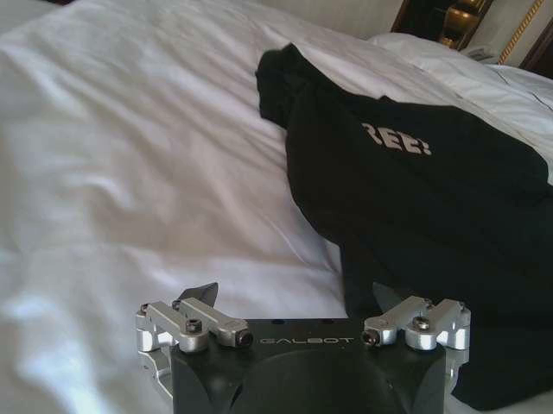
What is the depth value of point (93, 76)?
About 41.9 cm
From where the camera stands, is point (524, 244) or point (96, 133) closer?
Point (96, 133)
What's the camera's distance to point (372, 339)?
About 12.3 cm
